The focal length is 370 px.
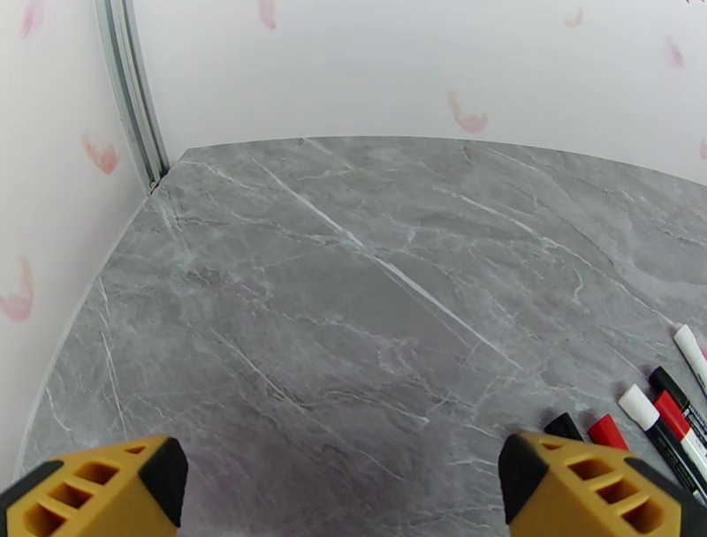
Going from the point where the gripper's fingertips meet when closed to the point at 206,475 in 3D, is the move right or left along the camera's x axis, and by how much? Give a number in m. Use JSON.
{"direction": "left", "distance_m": 0.076}

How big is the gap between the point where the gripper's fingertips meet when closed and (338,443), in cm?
9.6

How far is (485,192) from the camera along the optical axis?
332 mm

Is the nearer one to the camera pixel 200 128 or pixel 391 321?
pixel 391 321

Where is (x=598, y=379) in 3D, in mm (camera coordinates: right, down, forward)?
(164, 65, 189)

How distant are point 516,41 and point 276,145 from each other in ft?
1.032

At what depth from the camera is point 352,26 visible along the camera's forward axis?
32.6cm

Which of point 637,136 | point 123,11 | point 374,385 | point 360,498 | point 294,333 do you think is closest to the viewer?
point 360,498

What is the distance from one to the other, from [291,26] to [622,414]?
1.501 ft

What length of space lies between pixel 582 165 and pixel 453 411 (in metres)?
0.379

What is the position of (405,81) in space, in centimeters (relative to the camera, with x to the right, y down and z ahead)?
(6.7, -22.2, 37.0)

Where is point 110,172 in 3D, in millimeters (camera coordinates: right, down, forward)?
(-271, -122, 348)

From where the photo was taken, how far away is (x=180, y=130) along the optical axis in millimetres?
416

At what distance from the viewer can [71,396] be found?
0.192m

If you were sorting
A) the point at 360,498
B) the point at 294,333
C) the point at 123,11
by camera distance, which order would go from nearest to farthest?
the point at 360,498
the point at 294,333
the point at 123,11

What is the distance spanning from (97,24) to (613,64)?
24.44 inches

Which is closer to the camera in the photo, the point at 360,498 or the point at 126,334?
the point at 360,498

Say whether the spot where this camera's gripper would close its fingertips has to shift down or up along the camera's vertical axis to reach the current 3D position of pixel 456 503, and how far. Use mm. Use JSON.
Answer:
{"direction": "down", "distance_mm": 63}

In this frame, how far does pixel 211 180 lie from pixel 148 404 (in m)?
0.254

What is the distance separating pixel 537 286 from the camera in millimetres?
247

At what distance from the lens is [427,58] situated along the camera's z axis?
1.139 feet

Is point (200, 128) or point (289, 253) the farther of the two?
point (200, 128)

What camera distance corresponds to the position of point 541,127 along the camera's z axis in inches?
15.32

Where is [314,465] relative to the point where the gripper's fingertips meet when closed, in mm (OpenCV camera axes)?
(-18, 46, 80)

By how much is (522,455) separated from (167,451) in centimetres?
9.2

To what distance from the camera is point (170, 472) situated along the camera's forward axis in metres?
0.080

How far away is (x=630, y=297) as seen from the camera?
233 mm
